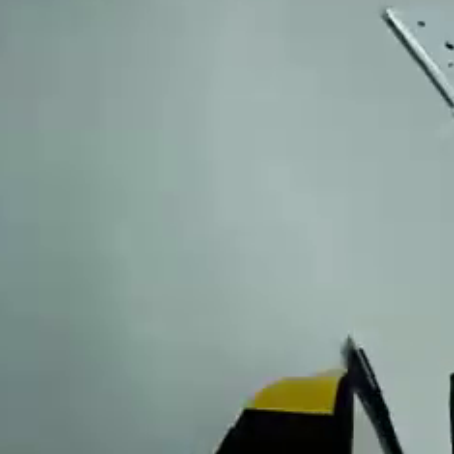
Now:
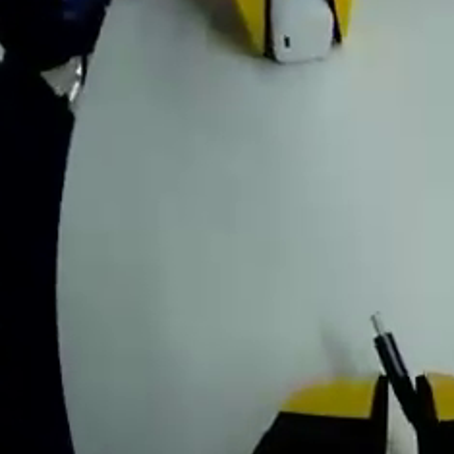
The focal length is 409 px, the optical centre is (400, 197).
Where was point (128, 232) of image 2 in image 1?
out of view
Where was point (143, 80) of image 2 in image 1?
out of view
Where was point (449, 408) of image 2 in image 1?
on the gripper
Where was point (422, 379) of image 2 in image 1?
on the gripper
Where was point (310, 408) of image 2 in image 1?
on the gripper
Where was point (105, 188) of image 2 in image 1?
out of view
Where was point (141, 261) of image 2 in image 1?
out of view
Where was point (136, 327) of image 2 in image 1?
out of view
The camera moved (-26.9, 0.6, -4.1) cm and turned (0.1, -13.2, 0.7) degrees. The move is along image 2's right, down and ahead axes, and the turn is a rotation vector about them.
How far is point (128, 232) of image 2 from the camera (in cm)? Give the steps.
Match in image 1: out of view, so can't triangulate
Depth by eye ≈ 16.0 cm
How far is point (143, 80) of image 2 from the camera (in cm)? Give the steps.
Match in image 1: out of view, so can't triangulate
Depth by eye ≈ 21.5 cm
